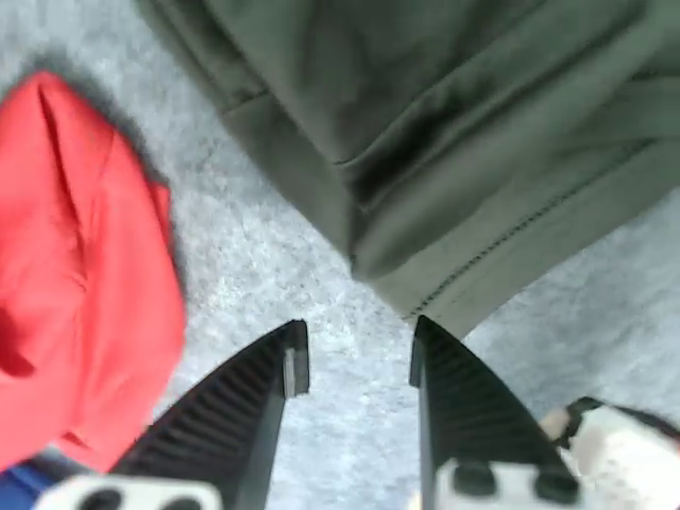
Query: Depth of pixel (44, 273) from the viewer in millimeters?
Result: It's about 132 millimeters away.
Query: How far does the crumpled red shirt seen at (85, 276) lie from the point of view of this shot in millimeters?
Result: I'd estimate 134 millimeters.
Query: Out of pixel (443, 318) and pixel (527, 112), which is closer in?
Result: Pixel (527, 112) is nearer.
Query: whats closer to the camera the dark olive cotton shirt seen at (446, 137) or pixel (147, 61)
Result: Pixel (147, 61) is nearer the lens.
Query: Can you tell if pixel (126, 240) is more than 60 millimeters away from the camera? Answer yes or no.
Result: Yes
Query: Tell me how far into the scene pixel (215, 208) sits, measured from the camera. Report lengths in millimeters.
Result: 134 millimeters from the camera.
